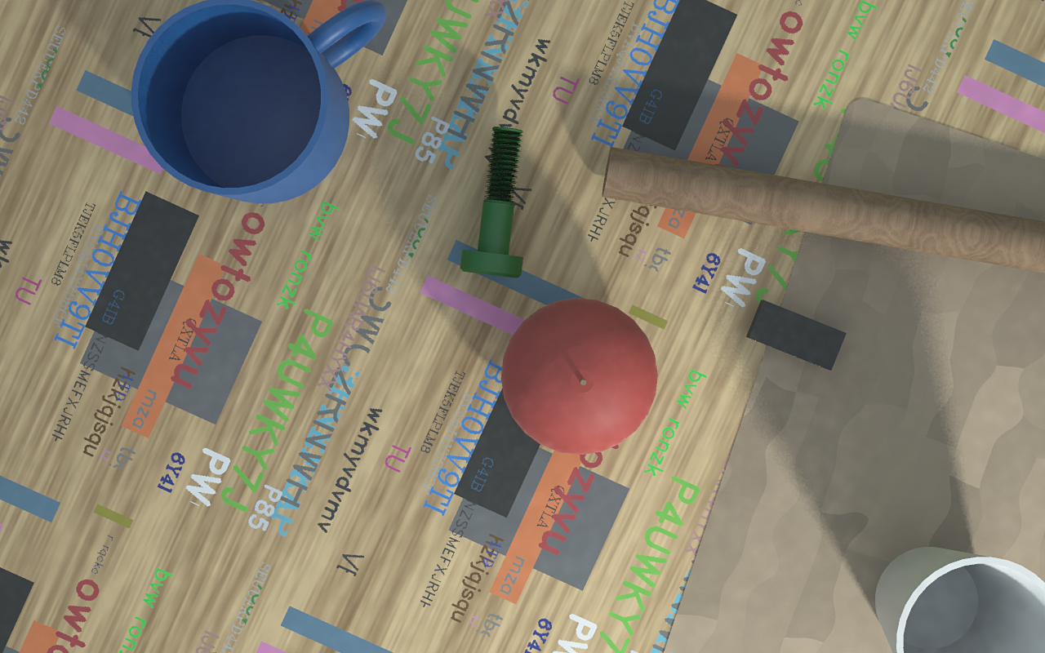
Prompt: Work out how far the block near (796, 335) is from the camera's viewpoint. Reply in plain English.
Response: Estimated at 31.5 inches.

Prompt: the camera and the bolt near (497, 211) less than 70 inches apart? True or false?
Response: True.

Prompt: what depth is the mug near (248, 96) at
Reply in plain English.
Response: 31.5 inches, roughly.

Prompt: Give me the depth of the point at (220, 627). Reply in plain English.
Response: About 32.1 inches from the camera.

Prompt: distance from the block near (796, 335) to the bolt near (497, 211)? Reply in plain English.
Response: ~6.3 inches

